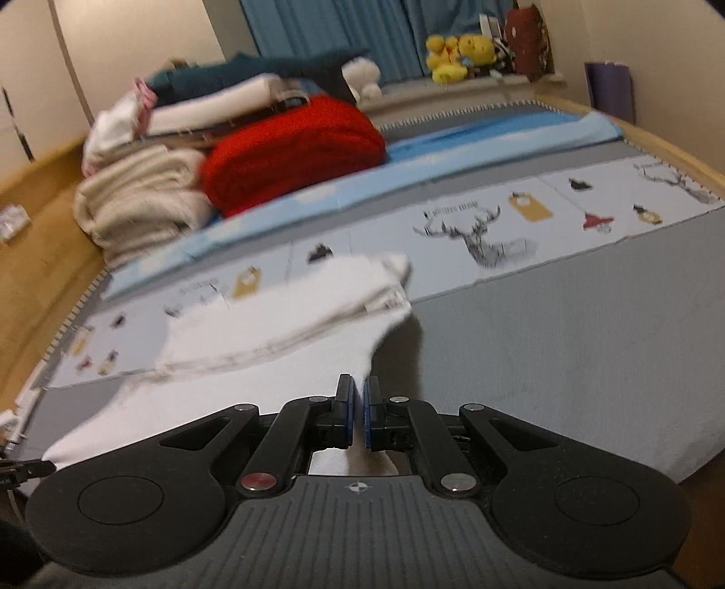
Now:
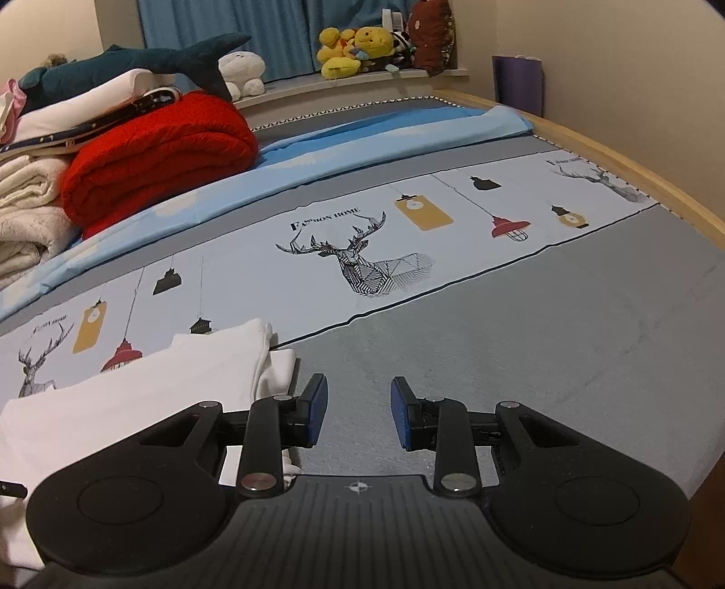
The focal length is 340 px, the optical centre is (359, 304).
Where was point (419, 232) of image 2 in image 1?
[527, 223]
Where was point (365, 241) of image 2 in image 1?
[485, 229]
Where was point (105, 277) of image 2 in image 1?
[254, 249]
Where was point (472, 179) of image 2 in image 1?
[570, 181]
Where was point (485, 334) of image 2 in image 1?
[573, 299]
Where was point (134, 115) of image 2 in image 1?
[269, 115]
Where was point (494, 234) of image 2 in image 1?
[585, 227]
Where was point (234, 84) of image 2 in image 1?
[354, 88]
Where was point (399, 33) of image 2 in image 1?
[498, 40]
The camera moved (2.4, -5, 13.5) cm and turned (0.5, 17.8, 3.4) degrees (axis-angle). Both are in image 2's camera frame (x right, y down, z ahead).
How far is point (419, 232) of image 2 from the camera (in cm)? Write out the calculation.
Same point in image 1: (527, 223)
Lens distortion: too large to triangulate
Estimated depth ≈ 51.2 cm
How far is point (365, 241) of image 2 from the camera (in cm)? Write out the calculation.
Same point in image 1: (485, 229)
Lens distortion: too large to triangulate
Estimated depth ≈ 51.0 cm
